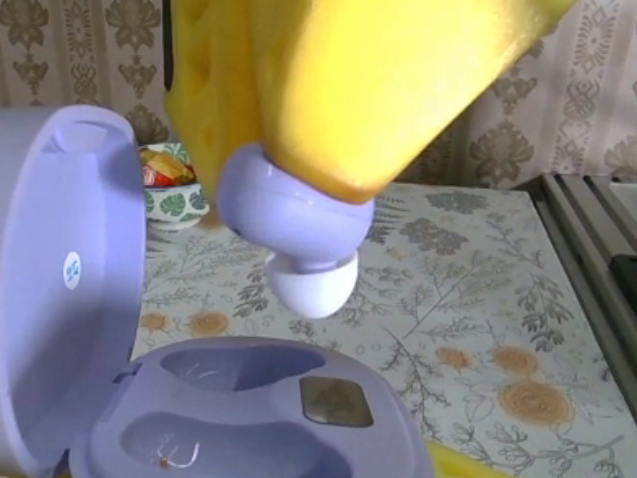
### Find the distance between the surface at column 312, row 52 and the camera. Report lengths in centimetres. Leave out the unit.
7.3

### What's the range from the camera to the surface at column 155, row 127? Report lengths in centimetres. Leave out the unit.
76.5

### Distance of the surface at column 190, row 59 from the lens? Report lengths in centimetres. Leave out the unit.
10.3

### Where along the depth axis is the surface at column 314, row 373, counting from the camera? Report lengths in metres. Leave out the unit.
0.087

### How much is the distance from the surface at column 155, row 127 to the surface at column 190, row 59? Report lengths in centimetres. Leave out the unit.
69.5

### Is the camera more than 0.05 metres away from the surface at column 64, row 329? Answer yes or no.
Yes.

